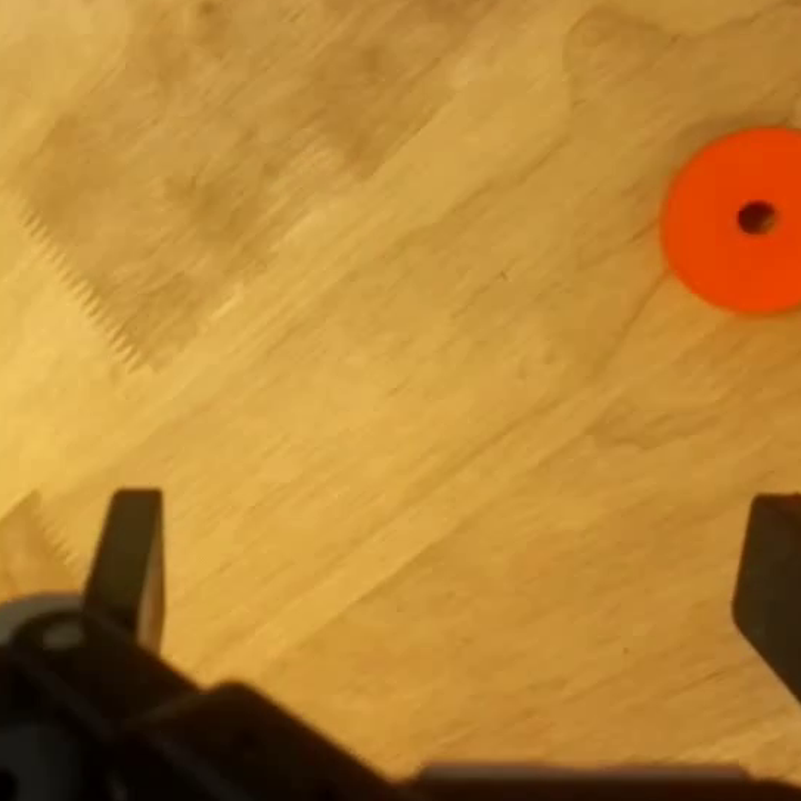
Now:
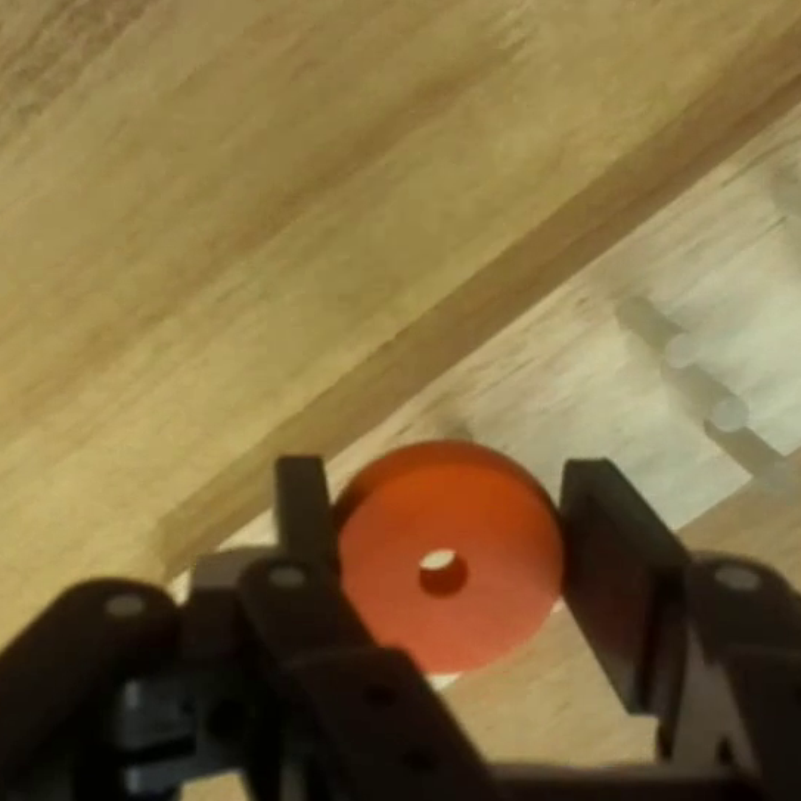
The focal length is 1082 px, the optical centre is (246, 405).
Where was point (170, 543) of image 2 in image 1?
out of view
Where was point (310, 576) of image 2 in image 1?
on the gripper
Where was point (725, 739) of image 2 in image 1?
on the gripper
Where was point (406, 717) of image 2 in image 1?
on the gripper
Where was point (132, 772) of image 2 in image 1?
on the gripper
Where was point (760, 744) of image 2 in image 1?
on the gripper
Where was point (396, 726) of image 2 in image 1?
on the gripper
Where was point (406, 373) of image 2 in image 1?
out of view
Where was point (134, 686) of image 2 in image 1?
on the gripper
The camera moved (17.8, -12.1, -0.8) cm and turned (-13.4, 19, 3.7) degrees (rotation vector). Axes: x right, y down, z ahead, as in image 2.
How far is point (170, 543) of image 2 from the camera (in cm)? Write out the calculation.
Match in image 1: out of view, so can't triangulate
Depth ≈ 23.5 cm
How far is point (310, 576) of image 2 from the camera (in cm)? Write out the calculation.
Match in image 1: it moves with the camera, so can't triangulate
Depth ≈ 12.7 cm
